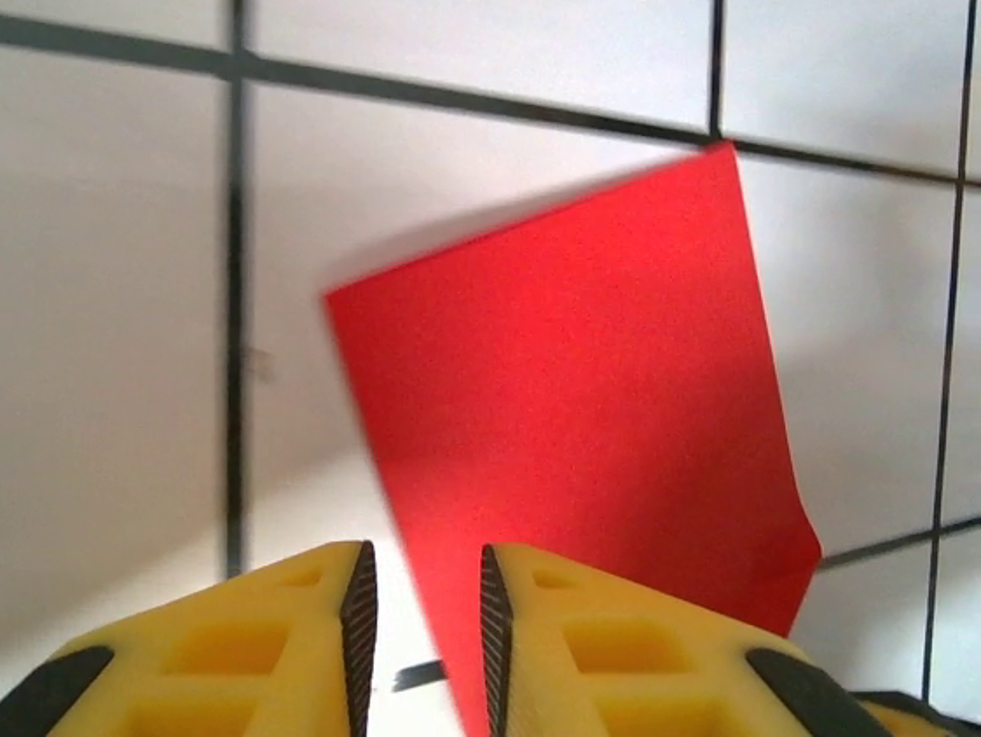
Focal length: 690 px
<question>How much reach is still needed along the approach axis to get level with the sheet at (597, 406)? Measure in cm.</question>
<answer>4.5 centimetres</answer>
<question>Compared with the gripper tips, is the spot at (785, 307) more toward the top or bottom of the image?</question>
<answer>top</answer>
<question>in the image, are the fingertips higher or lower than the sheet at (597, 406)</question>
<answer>lower</answer>
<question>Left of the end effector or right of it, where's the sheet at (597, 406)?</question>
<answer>right</answer>
